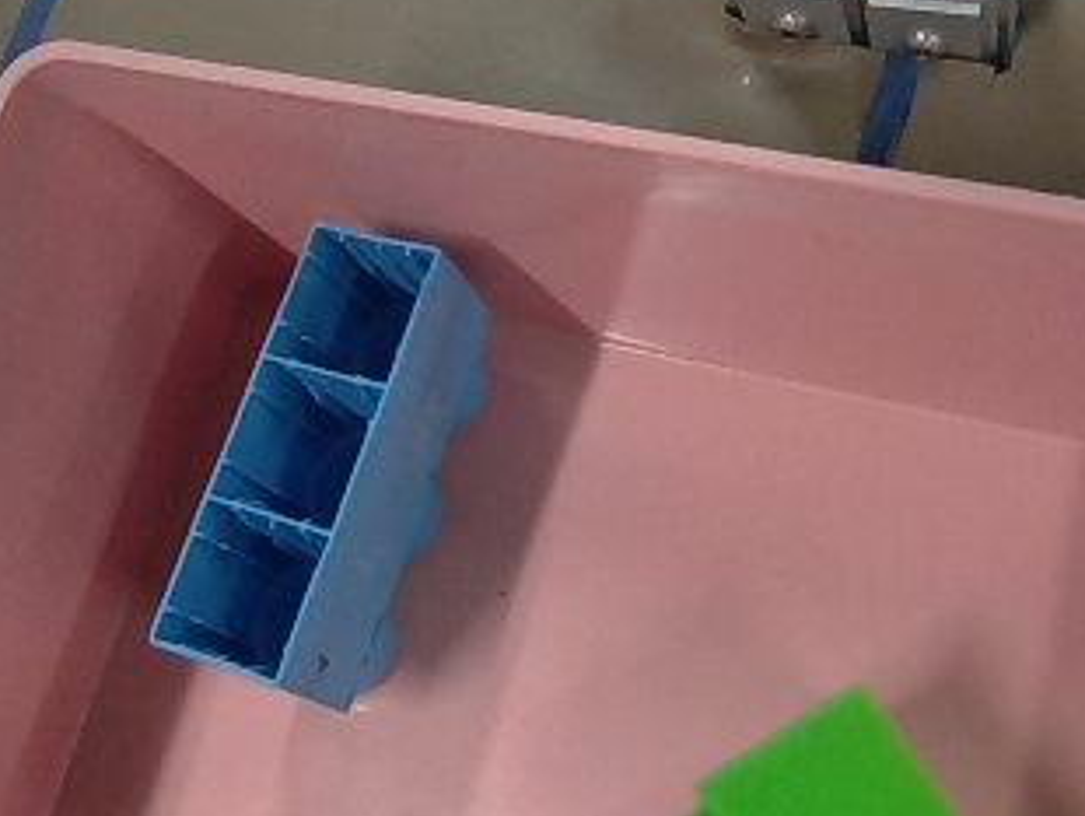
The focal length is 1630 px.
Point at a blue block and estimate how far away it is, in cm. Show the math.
Position in the image: (379, 288)
Edge pixels: (260, 678), (412, 242)
Size in pixels = sqrt((412 - 260)^2 + (678 - 242)^2) = 462 px
Actual size ≈ 9.9 cm
Depth = focal length * actual size / size in pixels = 1630 * 9.9 / 462 = 34.9 cm
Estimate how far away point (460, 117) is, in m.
0.298
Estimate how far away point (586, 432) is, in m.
0.380
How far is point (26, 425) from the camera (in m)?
0.358
